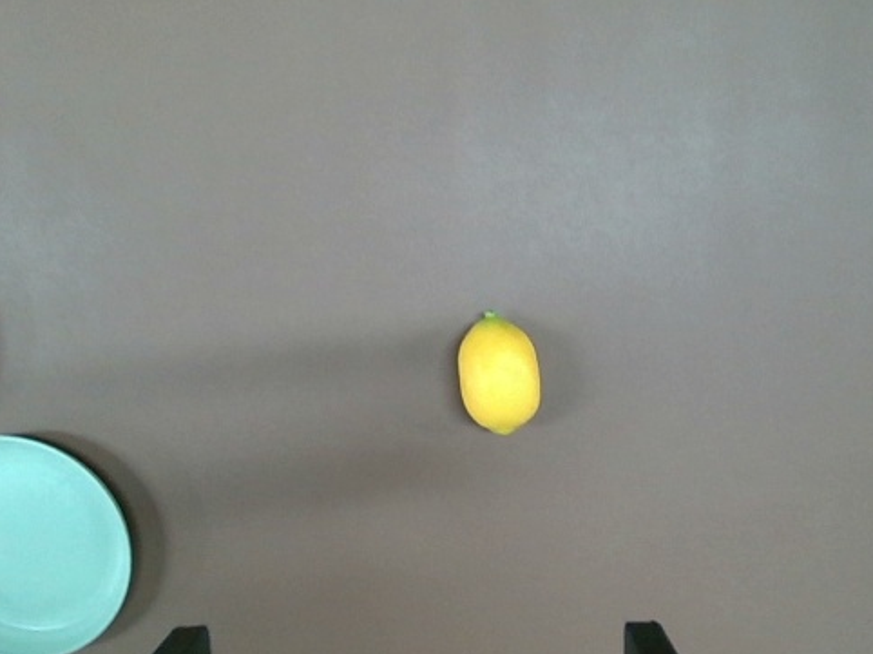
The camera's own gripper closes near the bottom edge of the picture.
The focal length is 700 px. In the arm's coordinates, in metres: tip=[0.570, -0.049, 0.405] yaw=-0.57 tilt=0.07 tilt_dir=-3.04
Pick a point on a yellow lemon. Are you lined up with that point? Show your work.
Yellow lemon: pixel (500, 379)
Going straight down, the gripper lands at: (473, 383)
Gap right in the picture: about 0.020 m
Gap up in the picture: about 0.004 m
Picture right, in the arm's axes = (cos(yaw), sin(yaw)) = (cos(-0.57), sin(-0.57)) = (0.842, -0.540)
Picture up, in the arm's axes = (-sin(yaw), cos(yaw)) = (0.540, 0.842)
Move = gap right * picture right + gap up * picture up = 0.020 * (0.842, -0.540) + 0.004 * (0.540, 0.842) = (0.019, -0.007) m
Target = tip + move = (0.570, -0.049) + (0.019, -0.007) = (0.589, -0.056) m
Distance to move = sqrt(0.019^2 + (-0.007)^2) = 0.02025 m
Lined up (within 0.02 m)? 0.02025 >= 0.02, so no
